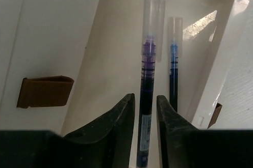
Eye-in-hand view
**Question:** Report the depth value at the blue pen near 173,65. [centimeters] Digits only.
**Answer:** 23.7

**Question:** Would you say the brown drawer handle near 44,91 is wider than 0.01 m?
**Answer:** Yep.

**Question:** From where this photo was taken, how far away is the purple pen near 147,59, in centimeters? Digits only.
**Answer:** 15.1

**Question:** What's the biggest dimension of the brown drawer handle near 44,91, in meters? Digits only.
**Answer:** 0.035

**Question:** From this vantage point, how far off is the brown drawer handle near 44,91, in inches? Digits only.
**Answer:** 5.3

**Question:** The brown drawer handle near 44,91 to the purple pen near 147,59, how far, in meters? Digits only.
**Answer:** 0.075

